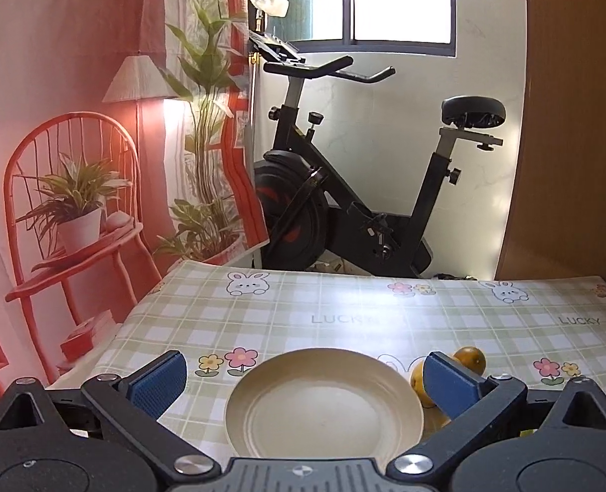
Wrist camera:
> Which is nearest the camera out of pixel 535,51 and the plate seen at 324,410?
The plate seen at 324,410
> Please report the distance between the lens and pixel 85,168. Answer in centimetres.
76.2 centimetres
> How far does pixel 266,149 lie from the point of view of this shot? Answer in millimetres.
1511 millimetres
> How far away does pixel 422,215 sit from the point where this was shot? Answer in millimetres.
1159 millimetres
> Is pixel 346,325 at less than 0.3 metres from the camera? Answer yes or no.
No
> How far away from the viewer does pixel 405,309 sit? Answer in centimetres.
54.6 centimetres
